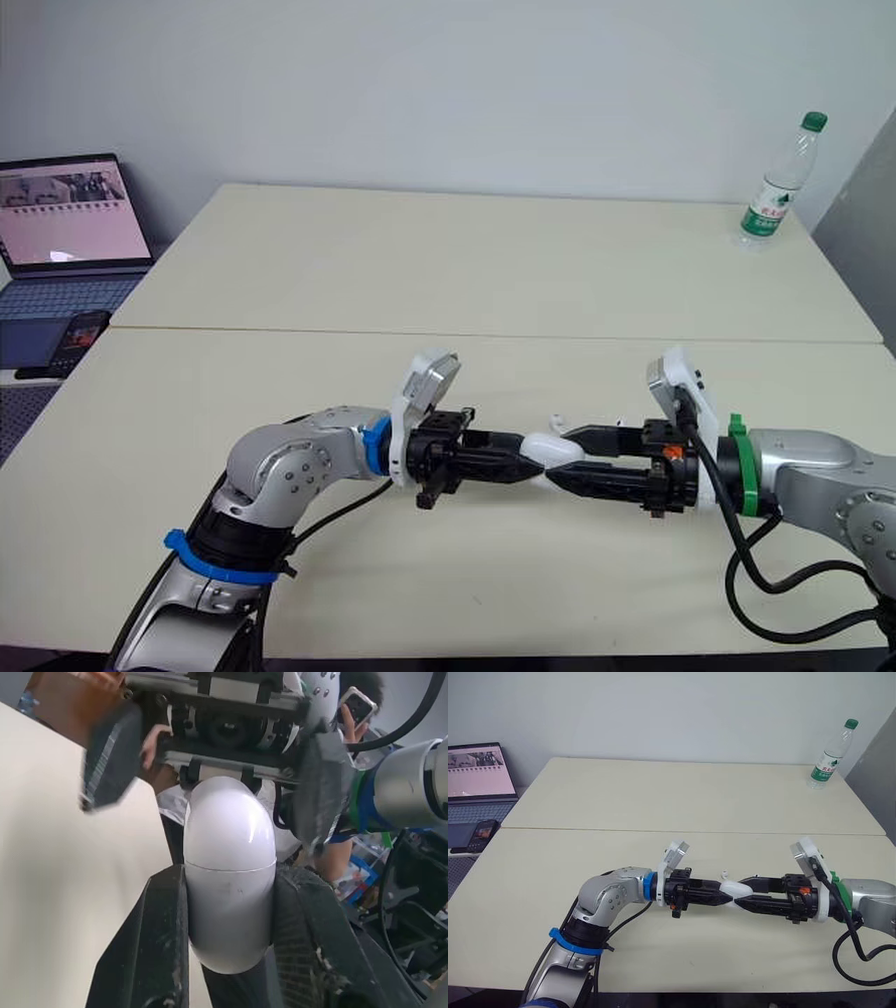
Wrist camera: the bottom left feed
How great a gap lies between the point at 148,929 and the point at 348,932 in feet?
0.11

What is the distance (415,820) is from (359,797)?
0.04 meters

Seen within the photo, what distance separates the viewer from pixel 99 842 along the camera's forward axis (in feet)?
1.25

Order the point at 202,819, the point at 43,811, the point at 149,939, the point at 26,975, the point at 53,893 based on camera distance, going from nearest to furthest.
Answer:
the point at 149,939 → the point at 202,819 → the point at 26,975 → the point at 53,893 → the point at 43,811

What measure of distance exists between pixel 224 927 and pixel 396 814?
25.1 cm

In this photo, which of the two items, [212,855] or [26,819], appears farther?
[26,819]

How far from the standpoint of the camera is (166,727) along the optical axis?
16.7cm

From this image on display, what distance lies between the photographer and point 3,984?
20.0 centimetres

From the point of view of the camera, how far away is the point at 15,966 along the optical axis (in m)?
0.21

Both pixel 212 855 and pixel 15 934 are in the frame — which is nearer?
pixel 212 855

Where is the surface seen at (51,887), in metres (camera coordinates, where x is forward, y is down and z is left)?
(0.283, 0.035, 0.126)

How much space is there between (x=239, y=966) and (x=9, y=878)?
23.2 centimetres

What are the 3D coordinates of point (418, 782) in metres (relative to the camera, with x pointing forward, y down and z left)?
(0.279, -0.039, -0.132)

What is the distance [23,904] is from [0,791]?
0.15m

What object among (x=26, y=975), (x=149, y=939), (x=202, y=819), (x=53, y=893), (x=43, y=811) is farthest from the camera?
(x=43, y=811)

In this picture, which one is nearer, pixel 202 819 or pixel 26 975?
pixel 202 819

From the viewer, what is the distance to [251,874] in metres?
0.08

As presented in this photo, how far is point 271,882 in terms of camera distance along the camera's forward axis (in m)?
0.09

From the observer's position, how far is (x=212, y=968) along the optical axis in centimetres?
9.1

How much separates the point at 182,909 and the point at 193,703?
0.330 feet

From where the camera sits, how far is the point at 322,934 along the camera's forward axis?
0.07m

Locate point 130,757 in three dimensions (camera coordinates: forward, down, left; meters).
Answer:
(0.151, -0.031, 0.036)
